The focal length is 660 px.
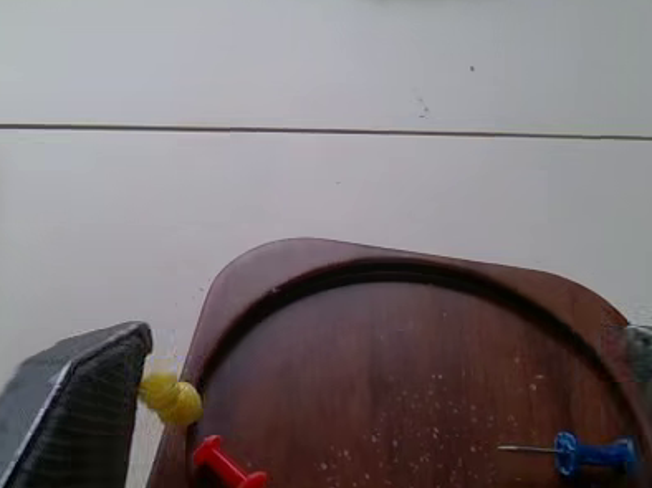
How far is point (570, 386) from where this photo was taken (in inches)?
6.88

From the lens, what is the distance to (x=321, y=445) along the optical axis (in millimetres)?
156

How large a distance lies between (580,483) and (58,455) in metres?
0.133

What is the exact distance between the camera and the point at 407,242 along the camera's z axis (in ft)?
0.651

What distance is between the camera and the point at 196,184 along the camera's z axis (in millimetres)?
203

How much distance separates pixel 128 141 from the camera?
0.212 meters

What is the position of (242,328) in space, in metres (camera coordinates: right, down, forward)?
(-0.022, 0.022, 0.170)

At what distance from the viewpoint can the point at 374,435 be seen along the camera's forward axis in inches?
6.28

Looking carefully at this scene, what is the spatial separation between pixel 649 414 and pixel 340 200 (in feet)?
0.405

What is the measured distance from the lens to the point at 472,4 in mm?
288

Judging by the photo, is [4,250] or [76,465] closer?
[76,465]

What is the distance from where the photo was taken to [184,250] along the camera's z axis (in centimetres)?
18.7

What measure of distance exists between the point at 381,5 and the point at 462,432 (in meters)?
0.188

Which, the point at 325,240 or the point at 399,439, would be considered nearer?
the point at 399,439

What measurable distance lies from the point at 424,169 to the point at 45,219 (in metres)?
0.120

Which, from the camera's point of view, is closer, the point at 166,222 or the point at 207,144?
the point at 166,222

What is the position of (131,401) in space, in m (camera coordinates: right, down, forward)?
(-0.029, 0.023, 0.092)

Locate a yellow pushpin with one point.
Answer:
(171, 396)
